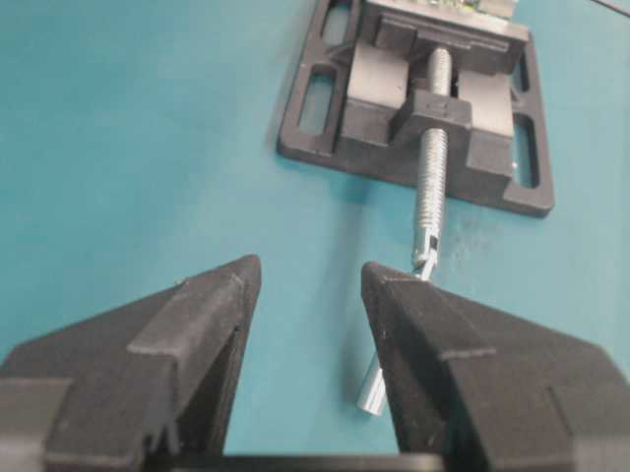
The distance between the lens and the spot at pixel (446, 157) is 33 centimeters.
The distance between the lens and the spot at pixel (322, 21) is 44 centimeters.
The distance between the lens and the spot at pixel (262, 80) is 40 centimeters.
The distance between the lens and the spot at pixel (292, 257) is 32 centimeters.
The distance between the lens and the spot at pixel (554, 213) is 38 centimeters.
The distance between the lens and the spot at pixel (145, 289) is 30 centimeters.
